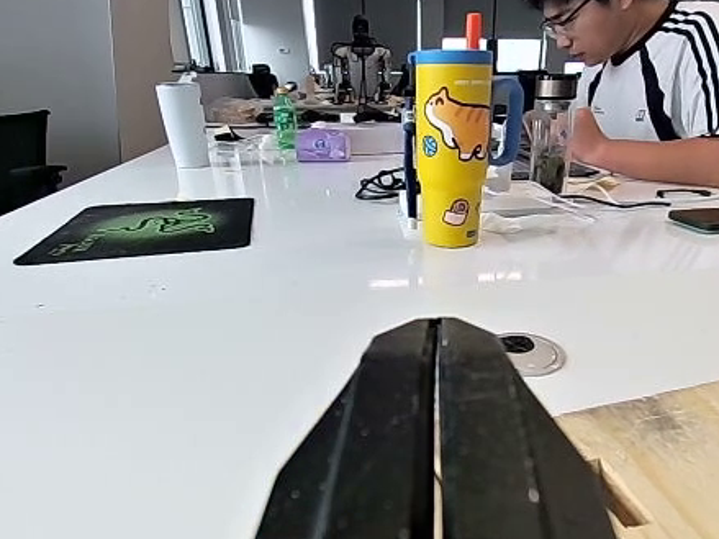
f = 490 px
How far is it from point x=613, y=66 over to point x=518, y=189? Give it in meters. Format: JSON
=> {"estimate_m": 0.538}
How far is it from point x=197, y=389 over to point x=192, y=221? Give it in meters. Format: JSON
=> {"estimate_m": 0.430}
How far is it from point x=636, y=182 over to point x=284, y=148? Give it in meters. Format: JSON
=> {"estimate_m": 0.863}
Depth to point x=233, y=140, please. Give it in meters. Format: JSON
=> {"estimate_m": 1.492}
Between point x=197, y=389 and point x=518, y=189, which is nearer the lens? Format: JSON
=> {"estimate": "point x=197, y=389"}
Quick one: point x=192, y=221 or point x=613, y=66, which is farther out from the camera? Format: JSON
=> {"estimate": "point x=613, y=66"}
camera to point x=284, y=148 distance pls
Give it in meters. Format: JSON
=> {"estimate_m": 1.347}
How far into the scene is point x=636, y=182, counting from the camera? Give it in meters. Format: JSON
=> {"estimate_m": 0.863}
